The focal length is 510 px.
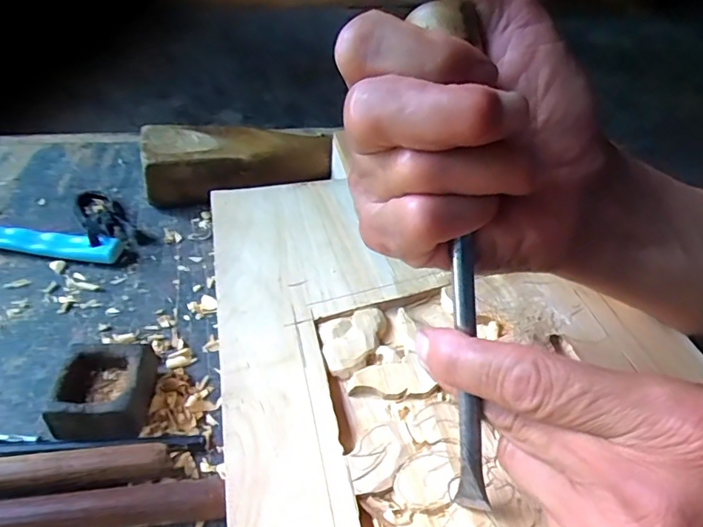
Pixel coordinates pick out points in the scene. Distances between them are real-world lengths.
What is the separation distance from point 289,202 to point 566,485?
0.827 ft

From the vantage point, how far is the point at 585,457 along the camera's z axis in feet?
0.533

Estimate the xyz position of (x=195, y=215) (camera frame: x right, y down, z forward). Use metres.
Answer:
(-0.131, -0.040, 0.428)

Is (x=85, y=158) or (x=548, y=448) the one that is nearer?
(x=548, y=448)

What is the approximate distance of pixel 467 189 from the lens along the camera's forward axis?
6.55 inches

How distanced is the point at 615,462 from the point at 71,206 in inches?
16.51

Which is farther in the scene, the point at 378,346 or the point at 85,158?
the point at 85,158

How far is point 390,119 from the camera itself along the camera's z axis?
0.153 meters

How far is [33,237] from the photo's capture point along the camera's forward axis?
37.5 centimetres

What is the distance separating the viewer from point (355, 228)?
1.139 ft

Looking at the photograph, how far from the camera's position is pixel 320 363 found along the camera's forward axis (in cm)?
26.0

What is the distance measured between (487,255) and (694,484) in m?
0.095

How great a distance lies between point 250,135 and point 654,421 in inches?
14.98

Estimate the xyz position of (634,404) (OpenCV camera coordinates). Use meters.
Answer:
(0.086, 0.043, 0.156)

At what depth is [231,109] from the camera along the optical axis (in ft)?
5.203

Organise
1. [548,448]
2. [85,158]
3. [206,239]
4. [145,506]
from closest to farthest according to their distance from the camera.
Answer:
1. [548,448]
2. [145,506]
3. [206,239]
4. [85,158]

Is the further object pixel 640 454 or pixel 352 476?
pixel 352 476

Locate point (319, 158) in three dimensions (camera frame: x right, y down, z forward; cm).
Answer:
(-2.8, -9.4, 45.6)

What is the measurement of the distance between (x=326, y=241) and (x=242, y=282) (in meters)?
0.062

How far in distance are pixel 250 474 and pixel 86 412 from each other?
0.104 metres

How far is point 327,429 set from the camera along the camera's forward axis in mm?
233

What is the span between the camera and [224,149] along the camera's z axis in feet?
1.395

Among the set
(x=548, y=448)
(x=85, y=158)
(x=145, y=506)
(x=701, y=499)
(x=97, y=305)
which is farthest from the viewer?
(x=85, y=158)
